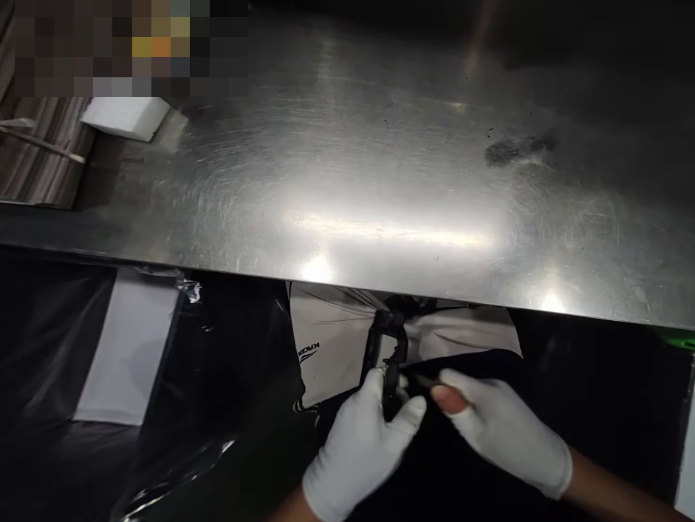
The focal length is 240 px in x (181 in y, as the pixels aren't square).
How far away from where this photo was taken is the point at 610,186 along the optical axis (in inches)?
7.91

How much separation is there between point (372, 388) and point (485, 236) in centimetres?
24.9

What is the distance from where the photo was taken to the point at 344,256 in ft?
0.838

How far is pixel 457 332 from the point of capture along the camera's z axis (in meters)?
0.375

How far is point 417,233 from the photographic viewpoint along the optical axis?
9.53 inches

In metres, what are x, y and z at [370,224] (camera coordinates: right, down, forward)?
(0.025, -0.050, 0.254)

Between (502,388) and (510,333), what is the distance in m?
0.234

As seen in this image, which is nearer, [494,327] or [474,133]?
[474,133]

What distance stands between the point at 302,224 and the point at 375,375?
0.237m

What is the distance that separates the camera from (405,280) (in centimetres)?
24.1

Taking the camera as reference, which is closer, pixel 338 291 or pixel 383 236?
pixel 383 236

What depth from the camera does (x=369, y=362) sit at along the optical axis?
380 mm

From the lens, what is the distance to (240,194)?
0.288 meters

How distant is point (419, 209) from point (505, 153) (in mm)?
127

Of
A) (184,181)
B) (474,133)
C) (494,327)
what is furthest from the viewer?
(494,327)

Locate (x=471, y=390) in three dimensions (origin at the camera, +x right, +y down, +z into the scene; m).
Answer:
(0.116, 0.163, 0.208)

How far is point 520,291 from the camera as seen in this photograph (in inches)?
8.50

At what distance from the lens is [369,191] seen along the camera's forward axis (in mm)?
259

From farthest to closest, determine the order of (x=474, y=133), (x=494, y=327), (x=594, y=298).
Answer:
(x=494, y=327) → (x=474, y=133) → (x=594, y=298)

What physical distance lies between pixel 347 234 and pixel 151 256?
0.657 ft

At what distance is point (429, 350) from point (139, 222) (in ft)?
1.335

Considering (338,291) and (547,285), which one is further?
(338,291)

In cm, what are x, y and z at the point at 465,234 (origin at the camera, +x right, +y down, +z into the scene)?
(12.2, -3.7, 23.1)
